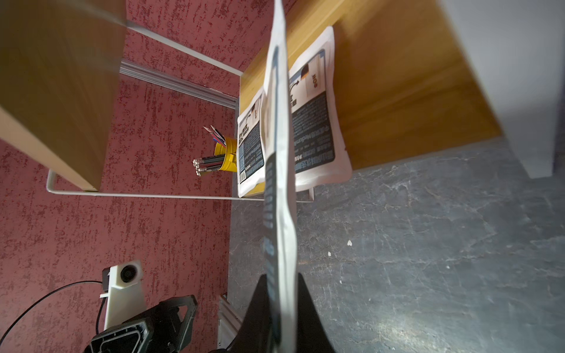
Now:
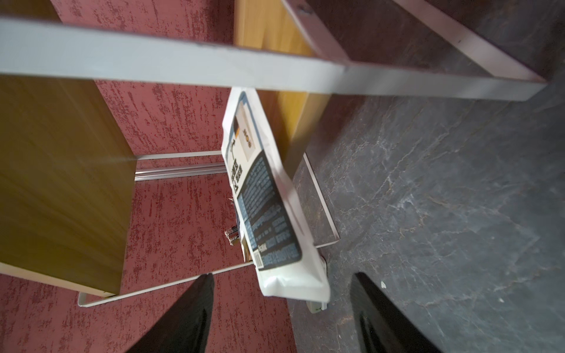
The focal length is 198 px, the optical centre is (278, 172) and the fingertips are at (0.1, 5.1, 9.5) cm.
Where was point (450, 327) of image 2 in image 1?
[399, 279]
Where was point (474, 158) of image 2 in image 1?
[477, 169]
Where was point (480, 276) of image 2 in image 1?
[439, 250]
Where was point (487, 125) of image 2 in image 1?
[501, 149]
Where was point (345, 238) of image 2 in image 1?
[325, 200]
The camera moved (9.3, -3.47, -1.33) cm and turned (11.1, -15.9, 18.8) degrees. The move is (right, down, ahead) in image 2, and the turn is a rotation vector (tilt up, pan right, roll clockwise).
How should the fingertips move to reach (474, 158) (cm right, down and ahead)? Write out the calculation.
Match in image 1: (477, 169)
Lens distortion: small
With the camera's turn undone = (477, 169) rotated by (-11.1, 15.9, -18.8) degrees = (615, 112)
Shift in x = 615 - 474 = 141 px
Pixels from centre = 615 - 278 = 337 px
Depth = (focal length * move right - pixels from centre * move ahead) / shift = (198 * 9.3 - 337 * (-1.33)) / 141 = (1841.4 - (-448.21)) / 141 = 2289.61 / 141 = 16.2 cm
Right of the camera = (x - centre x) * depth / focal length = (474 - 278) * 16.2 / 198 = 16.0 cm
Down from the camera = (y - centre y) * depth / focal length = (158 - 172) * 16.2 / 198 = -1.1 cm
From the fingertips = (right, down, depth) - fingertips = (16.0, -1.1, 16.2) - (0.1, 5.1, 9.5) = (15.9, -6.2, 6.7) cm
Between the fingers? no
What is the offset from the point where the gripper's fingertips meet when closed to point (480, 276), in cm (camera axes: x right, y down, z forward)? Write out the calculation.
Match in image 1: (439, 250)
Lens distortion: small
With the camera's turn undone = (439, 250) rotated by (-11.1, 15.9, -18.8) degrees = (623, 241)
Shift in x = 623 - 480 = 143 px
Pixels from centre = 623 - 278 = 345 px
Depth = (focal length * move right - pixels from centre * move ahead) / shift = (198 * 9.3 - 345 * (-1.33)) / 143 = (1841.4 - (-458.85)) / 143 = 2300.25 / 143 = 16.1 cm
Right of the camera: about 16.4 cm
Down from the camera: about 7.9 cm
From the fingertips = (right, down, depth) - fingertips = (16.4, 7.9, 16.1) - (0.1, 5.1, 9.5) = (16.3, 2.8, 6.6) cm
Between the fingers? no
